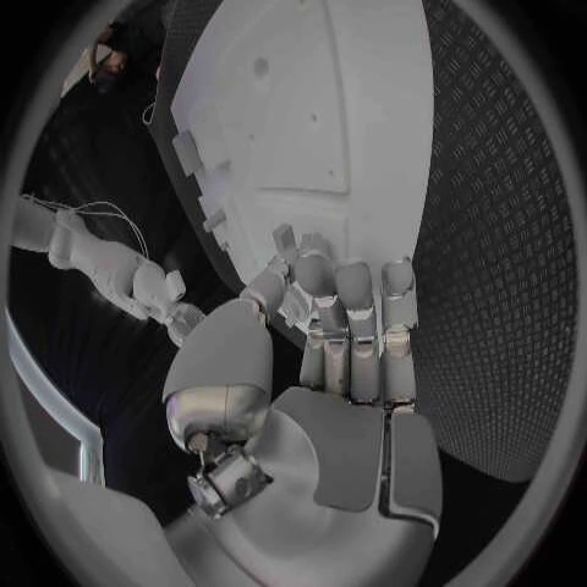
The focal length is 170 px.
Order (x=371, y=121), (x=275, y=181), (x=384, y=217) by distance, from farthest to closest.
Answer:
(x=275, y=181) → (x=384, y=217) → (x=371, y=121)

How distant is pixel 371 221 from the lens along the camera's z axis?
108mm

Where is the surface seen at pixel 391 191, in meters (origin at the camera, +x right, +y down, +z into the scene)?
(0.060, -0.051, 0.086)

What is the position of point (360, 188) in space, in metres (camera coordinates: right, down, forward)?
(0.044, -0.057, 0.099)

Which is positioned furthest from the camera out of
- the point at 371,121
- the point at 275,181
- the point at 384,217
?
the point at 275,181

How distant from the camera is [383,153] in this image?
0.076 m

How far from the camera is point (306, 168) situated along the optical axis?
4.24 inches

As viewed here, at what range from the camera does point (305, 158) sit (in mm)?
103

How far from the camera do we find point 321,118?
7.8 cm

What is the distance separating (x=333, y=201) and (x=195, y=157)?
239mm

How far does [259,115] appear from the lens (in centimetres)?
10.3

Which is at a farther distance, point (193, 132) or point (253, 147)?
point (193, 132)

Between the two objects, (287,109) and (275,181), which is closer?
(287,109)

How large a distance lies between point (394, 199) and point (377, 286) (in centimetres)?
6.4

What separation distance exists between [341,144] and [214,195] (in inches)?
9.85

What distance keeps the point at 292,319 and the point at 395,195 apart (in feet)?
0.693

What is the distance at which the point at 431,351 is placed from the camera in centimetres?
12.8

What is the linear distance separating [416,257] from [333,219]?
0.066 meters

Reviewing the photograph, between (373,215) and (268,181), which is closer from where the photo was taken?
(373,215)

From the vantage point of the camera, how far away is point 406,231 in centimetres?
9.3

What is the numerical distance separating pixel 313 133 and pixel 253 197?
115mm

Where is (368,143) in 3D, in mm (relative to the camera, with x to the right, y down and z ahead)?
(43, -72, 78)

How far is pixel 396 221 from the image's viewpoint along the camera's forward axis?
0.095 meters
